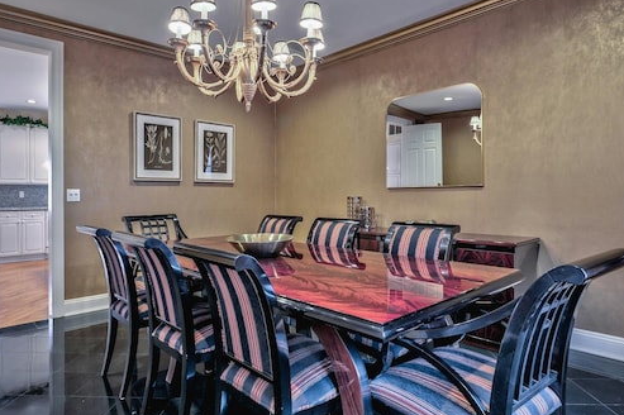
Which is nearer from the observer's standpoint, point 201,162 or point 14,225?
point 201,162

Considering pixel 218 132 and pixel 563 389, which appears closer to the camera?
pixel 563 389

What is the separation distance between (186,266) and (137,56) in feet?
9.68

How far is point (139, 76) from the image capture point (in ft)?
13.3

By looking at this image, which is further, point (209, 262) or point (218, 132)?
point (218, 132)

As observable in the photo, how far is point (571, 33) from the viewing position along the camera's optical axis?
3.04m

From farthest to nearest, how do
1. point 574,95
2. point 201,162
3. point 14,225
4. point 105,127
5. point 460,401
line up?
point 14,225 → point 201,162 → point 105,127 → point 574,95 → point 460,401

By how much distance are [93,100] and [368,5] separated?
268cm

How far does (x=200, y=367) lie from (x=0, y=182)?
20.0ft

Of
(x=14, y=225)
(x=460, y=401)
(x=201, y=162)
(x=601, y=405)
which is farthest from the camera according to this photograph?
(x=14, y=225)

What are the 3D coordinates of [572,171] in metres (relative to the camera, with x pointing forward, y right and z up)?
(3.04, 1.84, 0.26)

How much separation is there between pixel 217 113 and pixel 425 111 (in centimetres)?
233

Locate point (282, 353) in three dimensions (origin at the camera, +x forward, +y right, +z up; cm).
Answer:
(132, -10, -48)

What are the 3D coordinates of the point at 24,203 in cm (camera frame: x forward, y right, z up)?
(670, -504, 8)

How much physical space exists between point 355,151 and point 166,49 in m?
2.28

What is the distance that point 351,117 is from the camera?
4453 mm

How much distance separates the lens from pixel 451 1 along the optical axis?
3.36m

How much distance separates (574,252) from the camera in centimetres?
305

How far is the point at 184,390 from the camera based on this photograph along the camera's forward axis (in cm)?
176

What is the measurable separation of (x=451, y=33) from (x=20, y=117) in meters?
6.83

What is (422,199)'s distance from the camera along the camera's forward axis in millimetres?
3893

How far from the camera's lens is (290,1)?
3.22 metres

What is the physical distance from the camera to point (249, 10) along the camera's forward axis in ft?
7.80
